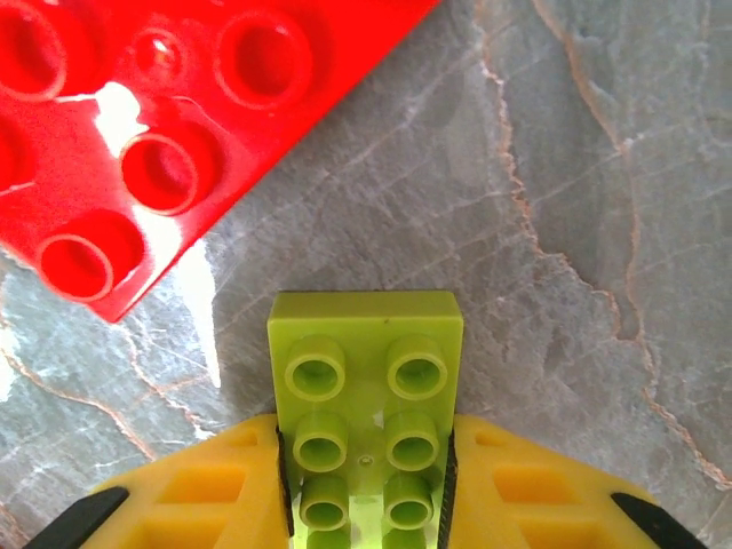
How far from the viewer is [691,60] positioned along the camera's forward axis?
0.064 metres

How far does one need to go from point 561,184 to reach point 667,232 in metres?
0.021

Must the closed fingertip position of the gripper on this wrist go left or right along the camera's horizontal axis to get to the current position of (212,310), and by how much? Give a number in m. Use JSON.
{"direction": "left", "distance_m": 0.028}

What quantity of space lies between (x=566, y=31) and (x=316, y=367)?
0.206 ft

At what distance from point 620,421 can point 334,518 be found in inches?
2.44

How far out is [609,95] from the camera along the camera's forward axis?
6.6 cm

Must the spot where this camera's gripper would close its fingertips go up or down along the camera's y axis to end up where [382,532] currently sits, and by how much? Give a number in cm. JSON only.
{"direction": "down", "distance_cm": 1.8}

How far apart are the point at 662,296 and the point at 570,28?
50 millimetres

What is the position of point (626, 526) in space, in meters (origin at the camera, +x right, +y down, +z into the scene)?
(0.033, 0.031, 0.055)

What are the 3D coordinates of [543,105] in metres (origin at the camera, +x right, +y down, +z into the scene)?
(0.027, -0.025, 0.066)

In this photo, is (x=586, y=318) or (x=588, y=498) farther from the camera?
(x=586, y=318)

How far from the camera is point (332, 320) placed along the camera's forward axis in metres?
0.071

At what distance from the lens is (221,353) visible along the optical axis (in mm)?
85

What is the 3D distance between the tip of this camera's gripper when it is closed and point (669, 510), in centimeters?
7.6

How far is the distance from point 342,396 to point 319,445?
11mm

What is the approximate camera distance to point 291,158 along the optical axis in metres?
0.069

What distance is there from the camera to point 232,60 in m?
0.045

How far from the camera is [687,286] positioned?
8.0 centimetres

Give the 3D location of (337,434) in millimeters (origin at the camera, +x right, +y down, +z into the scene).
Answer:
(-4, 27, 76)

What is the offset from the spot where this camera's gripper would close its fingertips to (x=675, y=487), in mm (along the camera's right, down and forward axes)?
(71, 14, 9)

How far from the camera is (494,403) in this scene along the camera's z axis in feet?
0.298

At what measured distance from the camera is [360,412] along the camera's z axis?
79 mm
